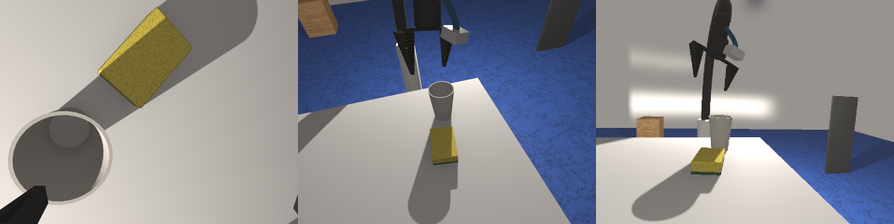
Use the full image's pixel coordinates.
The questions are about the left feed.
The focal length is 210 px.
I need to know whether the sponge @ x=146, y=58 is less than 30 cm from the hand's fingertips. Yes.
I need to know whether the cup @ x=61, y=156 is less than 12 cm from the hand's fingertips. No.
